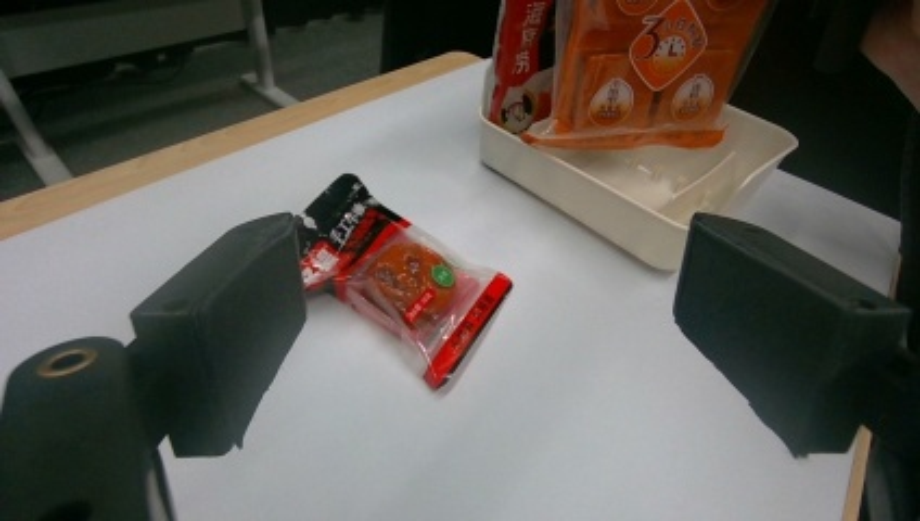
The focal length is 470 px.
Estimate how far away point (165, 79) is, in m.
1.867
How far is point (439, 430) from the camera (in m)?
0.262
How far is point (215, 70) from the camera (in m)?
1.965
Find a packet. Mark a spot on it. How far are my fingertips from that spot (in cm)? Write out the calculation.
Where the fingertips would meet: pixel (480, 240), depth ≈ 10.8 cm
Packet: pixel (372, 261), depth ≈ 31.6 cm
Ahead = object depth − fingertip depth = 31.6 − 10.8 = 20.8 cm
Right of the fingertips ≈ -6.3 cm
Down from the fingertips ≈ 0.5 cm
Straight-line distance = √(ahead² + right² + down²) = √(20.8² + (-6.3)² + 0.5²) = 21.7 cm
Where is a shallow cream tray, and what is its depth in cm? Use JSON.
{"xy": [582, 185], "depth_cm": 37.3}
